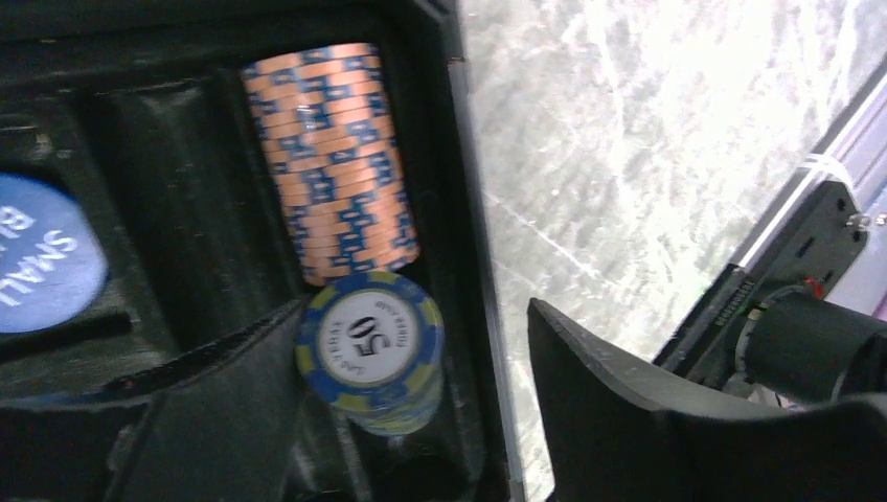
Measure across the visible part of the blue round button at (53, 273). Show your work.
Physical size ≈ 4.4 cm
Edge pixels: (53, 187), (53, 325)
Apparent size = 325 - 187 = 138 px
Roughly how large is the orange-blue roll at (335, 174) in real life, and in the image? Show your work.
Physical size ≈ 6.3 cm
Edge pixels: (307, 50), (357, 271)
Apparent size = √((357 - 307)² + (271 - 50)²) = 227 px
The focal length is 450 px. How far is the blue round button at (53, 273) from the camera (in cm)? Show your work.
Distance = focal length · physical size / apparent size = 450 · 4.4 / 138 = 14.3 cm
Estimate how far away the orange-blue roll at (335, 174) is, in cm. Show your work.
Distance = focal length · physical size / apparent size = 450 · 6.3 / 227 = 12.5 cm
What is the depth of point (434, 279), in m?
0.16
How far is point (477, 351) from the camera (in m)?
0.17
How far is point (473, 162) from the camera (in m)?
0.14
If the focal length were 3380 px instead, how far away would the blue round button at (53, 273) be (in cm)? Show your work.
Distance = focal length · physical size / apparent size = 3380 · 4.4 / 138 = 107.8 cm
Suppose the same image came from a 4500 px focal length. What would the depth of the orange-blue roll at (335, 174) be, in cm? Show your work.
Distance = focal length · physical size / apparent size = 4500 · 6.3 / 227 = 124.9 cm
